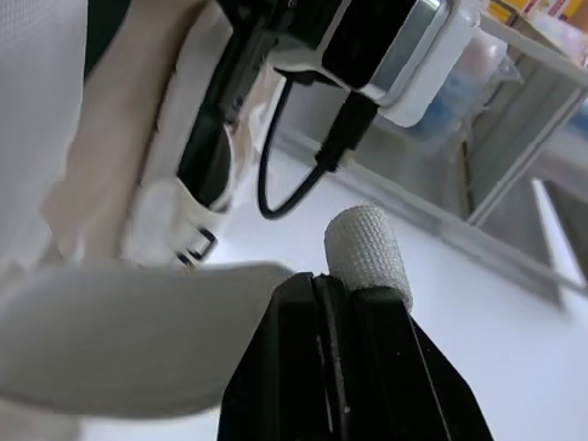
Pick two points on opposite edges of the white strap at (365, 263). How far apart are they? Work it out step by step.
Actual size ≈ 1.4 cm
Edges: (330, 273), (400, 254)
Size in pixels = sqrt((400 - 330)^2 + (273 - 254)^2) = 73 px
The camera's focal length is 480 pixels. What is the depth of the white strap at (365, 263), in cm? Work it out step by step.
Distance from the camera = focal length * actual size / size in pixels = 480 * 1.4 / 73 = 9.2 cm
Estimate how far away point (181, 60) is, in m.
0.28
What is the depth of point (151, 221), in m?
0.37
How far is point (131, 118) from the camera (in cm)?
29.3
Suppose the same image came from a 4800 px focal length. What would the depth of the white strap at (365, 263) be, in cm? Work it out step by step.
Distance from the camera = focal length * actual size / size in pixels = 4800 * 1.4 / 73 = 92.1 cm
